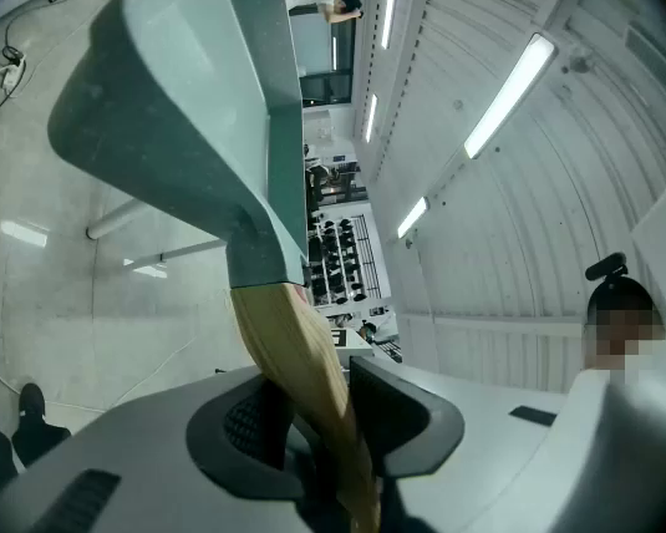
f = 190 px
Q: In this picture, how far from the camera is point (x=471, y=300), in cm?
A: 243.8 cm
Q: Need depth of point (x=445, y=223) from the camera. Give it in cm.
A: 280.9 cm
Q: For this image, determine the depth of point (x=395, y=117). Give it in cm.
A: 331.4 cm
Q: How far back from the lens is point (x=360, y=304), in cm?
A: 454.6 cm
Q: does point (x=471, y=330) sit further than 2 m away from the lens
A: yes
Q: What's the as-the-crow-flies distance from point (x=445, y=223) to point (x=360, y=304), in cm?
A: 265.6 cm
